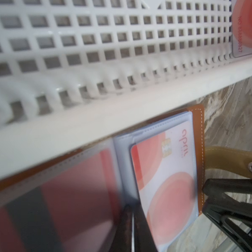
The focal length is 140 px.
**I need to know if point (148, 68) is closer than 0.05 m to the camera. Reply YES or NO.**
NO

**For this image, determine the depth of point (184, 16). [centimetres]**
10.0

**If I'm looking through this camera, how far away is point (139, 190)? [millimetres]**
87

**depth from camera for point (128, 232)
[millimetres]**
68

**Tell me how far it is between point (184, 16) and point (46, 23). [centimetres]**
8.8

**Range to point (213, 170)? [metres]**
0.148

